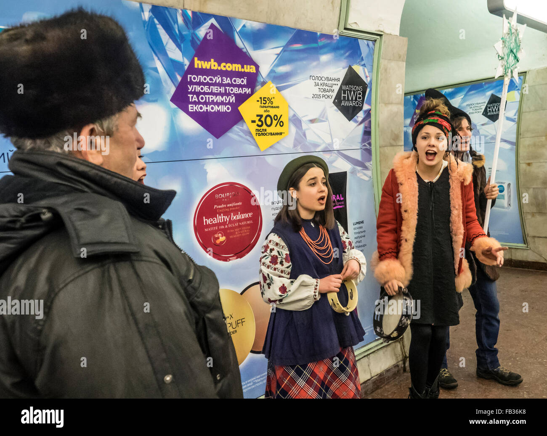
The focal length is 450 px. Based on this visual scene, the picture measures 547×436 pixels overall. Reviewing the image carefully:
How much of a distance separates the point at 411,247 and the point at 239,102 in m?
1.30

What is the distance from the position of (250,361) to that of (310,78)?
1700 millimetres

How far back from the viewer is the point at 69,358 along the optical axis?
882mm

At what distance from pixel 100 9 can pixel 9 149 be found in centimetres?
65

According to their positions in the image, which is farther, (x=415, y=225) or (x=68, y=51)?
(x=415, y=225)

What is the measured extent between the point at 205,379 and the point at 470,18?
263 inches

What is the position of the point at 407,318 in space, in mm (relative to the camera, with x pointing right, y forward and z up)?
(774, 2588, -582)

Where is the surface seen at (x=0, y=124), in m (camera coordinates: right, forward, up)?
(-0.71, 1.16, 0.24)

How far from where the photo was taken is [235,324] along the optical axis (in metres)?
2.39

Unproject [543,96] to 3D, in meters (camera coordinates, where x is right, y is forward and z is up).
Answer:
(3.58, 5.93, 1.61)

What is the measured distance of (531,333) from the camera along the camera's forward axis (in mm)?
4129

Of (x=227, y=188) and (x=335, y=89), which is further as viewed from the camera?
(x=335, y=89)

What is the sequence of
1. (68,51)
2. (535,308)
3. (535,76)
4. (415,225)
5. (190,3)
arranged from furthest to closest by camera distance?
(535,76) > (535,308) > (415,225) > (190,3) > (68,51)

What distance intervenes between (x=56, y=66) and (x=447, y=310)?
2361 millimetres

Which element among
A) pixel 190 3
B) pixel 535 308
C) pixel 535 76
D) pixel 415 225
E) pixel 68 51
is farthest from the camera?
pixel 535 76

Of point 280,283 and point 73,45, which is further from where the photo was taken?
point 280,283

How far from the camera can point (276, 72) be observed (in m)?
2.51

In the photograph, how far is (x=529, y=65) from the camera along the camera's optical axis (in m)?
6.03

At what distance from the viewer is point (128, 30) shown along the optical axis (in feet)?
6.11

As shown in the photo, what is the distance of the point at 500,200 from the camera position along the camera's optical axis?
6.69m

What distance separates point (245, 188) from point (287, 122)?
495 mm

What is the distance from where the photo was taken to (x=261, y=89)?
244 cm

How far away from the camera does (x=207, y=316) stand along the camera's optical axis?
1.15 meters
